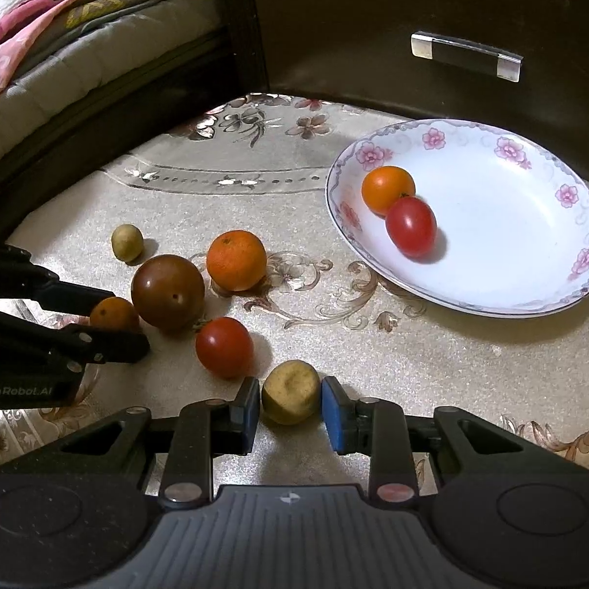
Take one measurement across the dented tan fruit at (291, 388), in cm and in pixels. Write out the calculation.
Actual span ≈ 2.7 cm
Endpoints: (291, 359), (291, 425)
Apparent span = 425 − 359 = 66 px
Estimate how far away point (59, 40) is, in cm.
21.9
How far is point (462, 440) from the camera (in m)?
0.070
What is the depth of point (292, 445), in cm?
15.5
